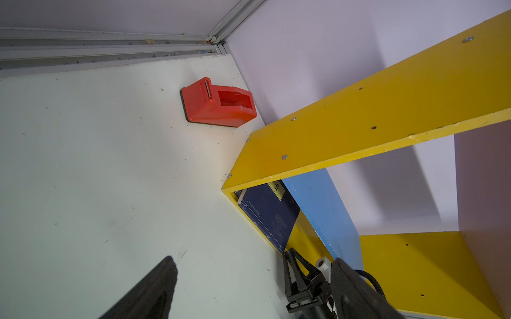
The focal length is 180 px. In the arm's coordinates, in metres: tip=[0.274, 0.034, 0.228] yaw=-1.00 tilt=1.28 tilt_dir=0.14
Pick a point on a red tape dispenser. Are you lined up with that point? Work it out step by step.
Red tape dispenser: pixel (213, 104)
Where the gripper would land if it went straight down: (100, 277)
Offset right in the picture ≈ 0.047 m
Offset up in the picture ≈ 0.250 m
Picture right, in the arm's axes = (cos(yaw), sin(yaw)) = (cos(-1.00), sin(-1.00)) = (0.540, -0.841)
Picture up, in the arm's axes = (-sin(yaw), cos(yaw)) = (0.841, 0.540)
Move = offset right · picture right + offset up · picture up = 0.047 · (0.540, -0.841) + 0.250 · (0.841, 0.540) = (0.236, 0.095) m
Target = tip + move = (0.274, 0.034) + (0.236, 0.095) = (0.510, 0.129) m
Length of the move = √(0.236² + 0.095²) = 0.254 m
Lined up (within 0.02 m)? 0.254 ≥ 0.02, so no
